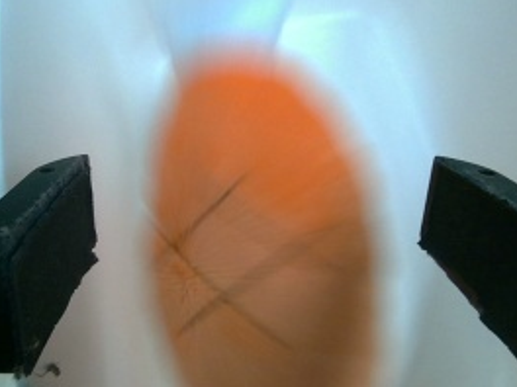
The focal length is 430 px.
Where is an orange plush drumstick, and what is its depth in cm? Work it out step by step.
Position in the image: (263, 255)
Edges: (153, 218), (367, 218)
Span in pixels = 367 - 153 = 214 px
Real span ~ 12.0 cm
Distance from the camera = focal length * real span / span in pixels = 430 * 12.0 / 214 = 24.1 cm
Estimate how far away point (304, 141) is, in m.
0.25
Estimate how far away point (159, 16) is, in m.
0.24
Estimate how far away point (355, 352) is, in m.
0.22
